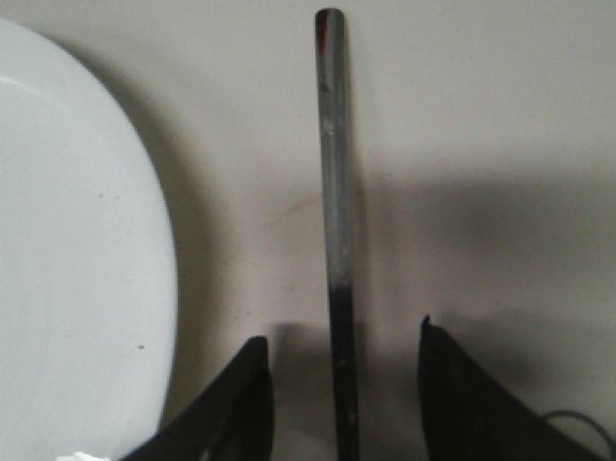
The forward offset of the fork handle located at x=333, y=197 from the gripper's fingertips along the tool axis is 4.0 cm.
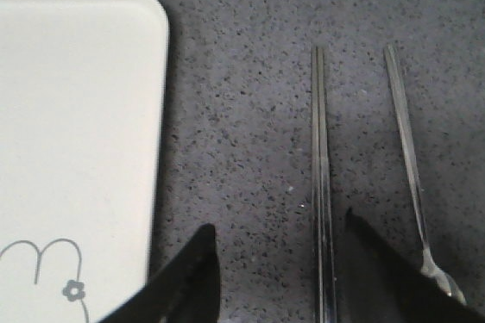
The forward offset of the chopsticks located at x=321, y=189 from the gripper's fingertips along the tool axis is 12.1 cm.
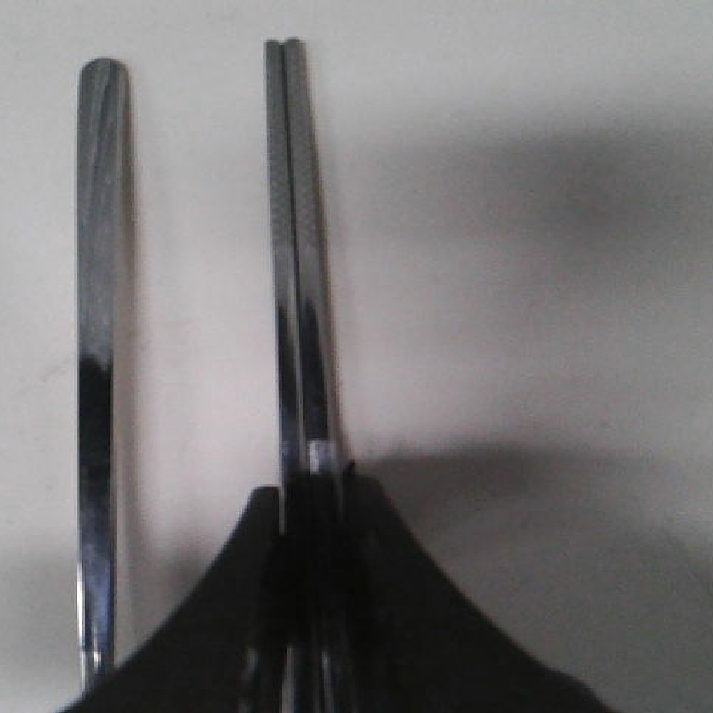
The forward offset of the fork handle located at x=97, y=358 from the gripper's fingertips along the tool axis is 2.9 cm.
